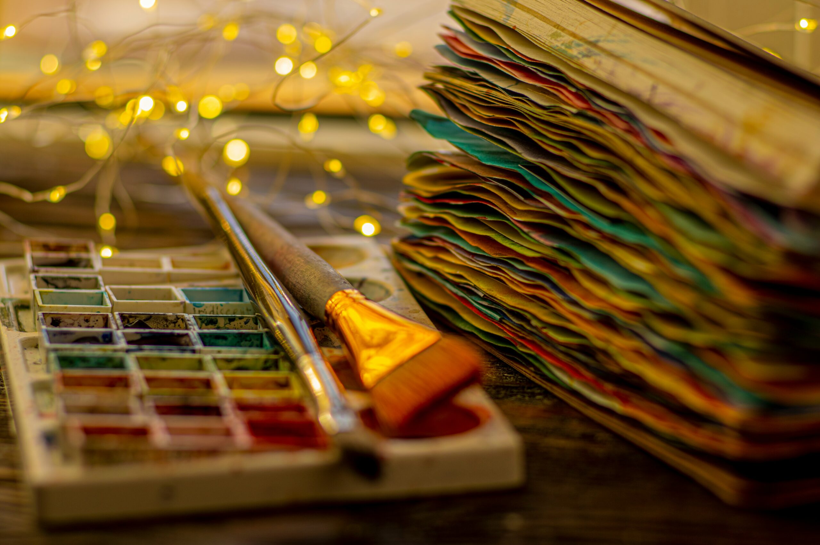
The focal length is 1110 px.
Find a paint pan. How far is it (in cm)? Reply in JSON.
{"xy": [108, 437], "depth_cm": 33.7}
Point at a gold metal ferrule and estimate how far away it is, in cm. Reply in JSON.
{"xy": [375, 334], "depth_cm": 40.1}
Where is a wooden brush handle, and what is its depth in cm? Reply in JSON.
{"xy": [290, 258], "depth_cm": 46.4}
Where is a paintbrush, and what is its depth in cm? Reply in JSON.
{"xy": [291, 333], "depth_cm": 40.1}
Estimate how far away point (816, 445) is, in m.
0.35
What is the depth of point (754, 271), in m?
0.33
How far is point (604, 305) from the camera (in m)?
0.38
